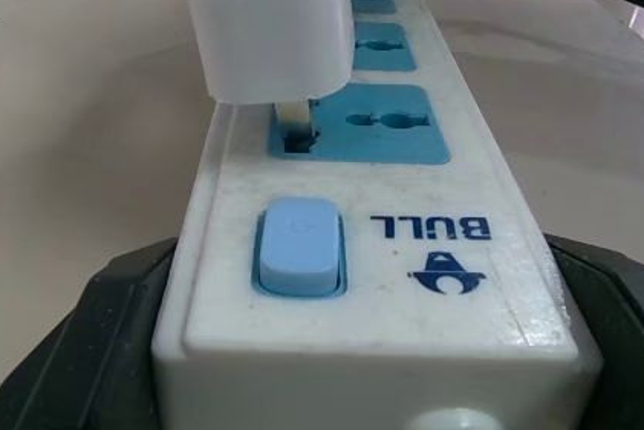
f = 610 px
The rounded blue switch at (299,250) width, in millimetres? about 11 mm
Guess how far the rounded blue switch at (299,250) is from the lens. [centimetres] about 8.2 cm
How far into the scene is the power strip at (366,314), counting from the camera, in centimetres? about 7.8 cm
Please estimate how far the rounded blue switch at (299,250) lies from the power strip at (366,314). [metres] about 0.013 m
